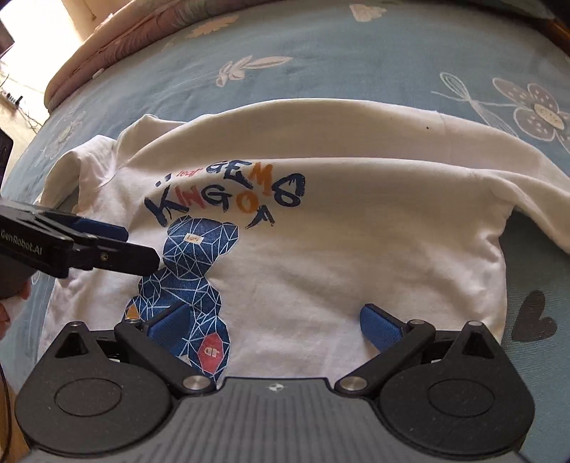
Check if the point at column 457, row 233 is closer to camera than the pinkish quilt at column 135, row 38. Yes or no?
Yes
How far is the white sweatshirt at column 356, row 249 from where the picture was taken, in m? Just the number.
0.158
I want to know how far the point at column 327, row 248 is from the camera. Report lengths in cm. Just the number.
16.5
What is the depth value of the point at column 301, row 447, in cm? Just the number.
3.9
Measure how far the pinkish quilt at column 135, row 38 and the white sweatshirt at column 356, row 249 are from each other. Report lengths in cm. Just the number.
101.6
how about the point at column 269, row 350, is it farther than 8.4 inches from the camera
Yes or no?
No
